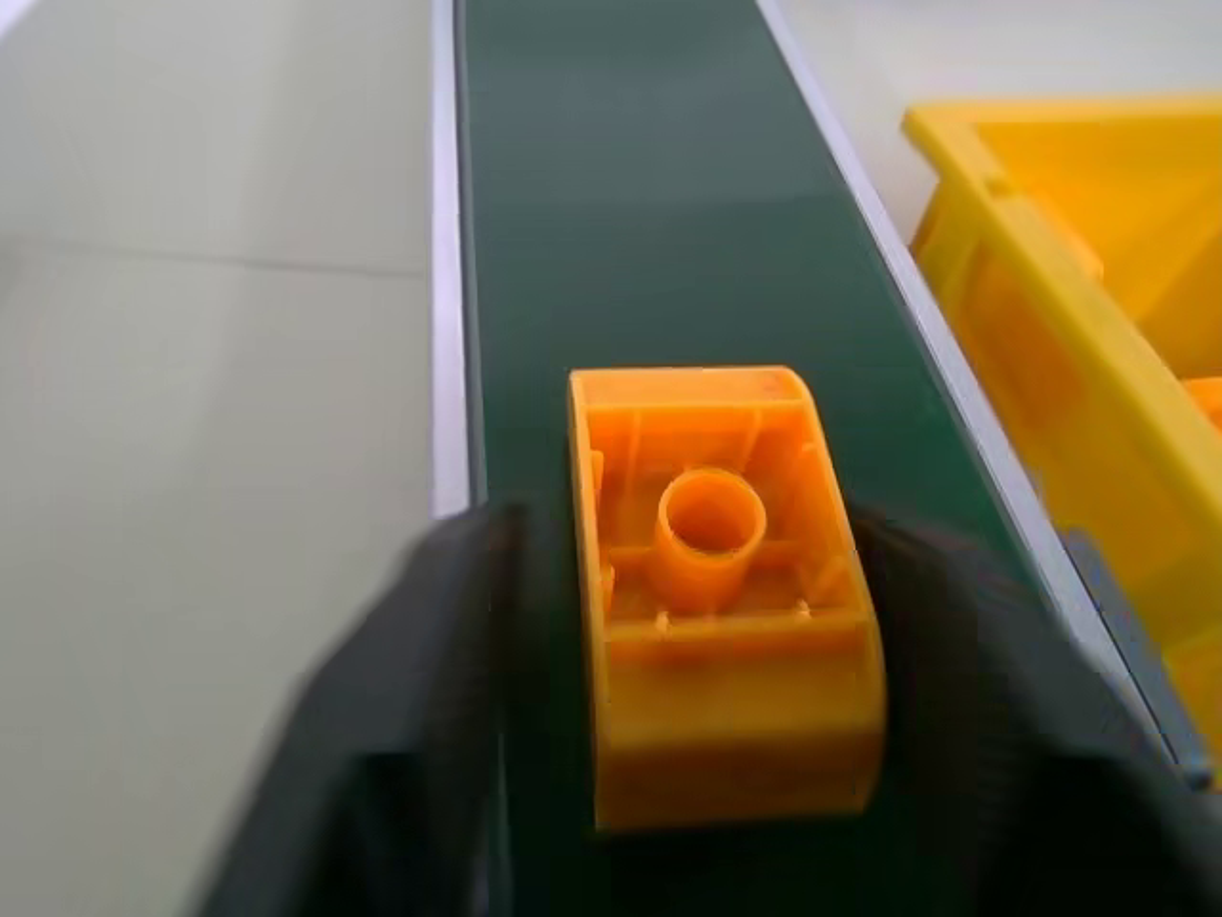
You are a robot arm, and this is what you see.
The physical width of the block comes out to 3 centimetres.
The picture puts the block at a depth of 10 centimetres.
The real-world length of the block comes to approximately 6 centimetres.
